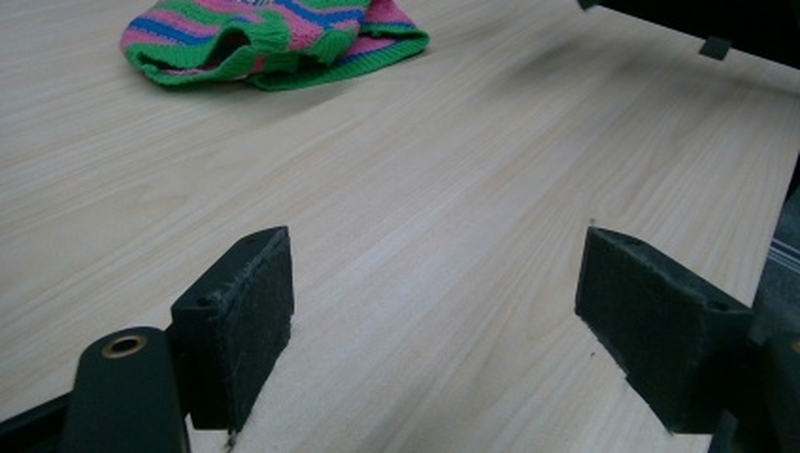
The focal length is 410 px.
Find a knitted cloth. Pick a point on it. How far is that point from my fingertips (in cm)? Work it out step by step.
Where the fingertips would meet: at (435, 253), depth ≈ 11.4 cm
Knitted cloth: at (287, 44), depth ≈ 25.1 cm
Forward = object depth - fingertip depth = 25.1 - 11.4 = 13.7 cm
Right of the fingertips ≈ -7.9 cm
Down from the fingertips ≈ -12.0 cm
Distance = √(forward² + right² + down²) = √(13.7² + (-7.9)² + (-12.0)²) = 19.9 cm
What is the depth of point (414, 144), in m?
0.249
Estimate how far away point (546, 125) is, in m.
0.272
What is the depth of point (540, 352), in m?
0.164
